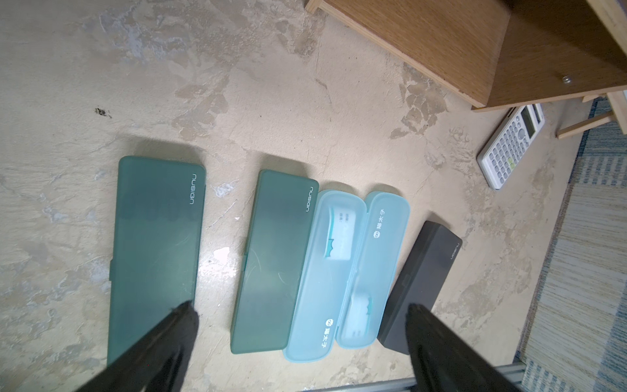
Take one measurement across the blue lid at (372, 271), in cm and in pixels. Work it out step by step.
True size ~ 21.8 cm
Edge pixels: (356, 348), (390, 193)
Size in pixels = sqrt((390 - 356)**2 + (348 - 193)**2) = 159 px
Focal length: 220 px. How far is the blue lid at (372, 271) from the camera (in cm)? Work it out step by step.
Distance = focal length * true size / size in pixels = 220 * 21.8 / 159 = 30.2 cm
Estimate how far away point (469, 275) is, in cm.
42.4
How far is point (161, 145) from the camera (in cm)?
21.4
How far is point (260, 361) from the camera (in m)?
0.286
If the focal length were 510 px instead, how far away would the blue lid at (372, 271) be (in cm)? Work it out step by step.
Distance = focal length * true size / size in pixels = 510 * 21.8 / 159 = 69.9 cm
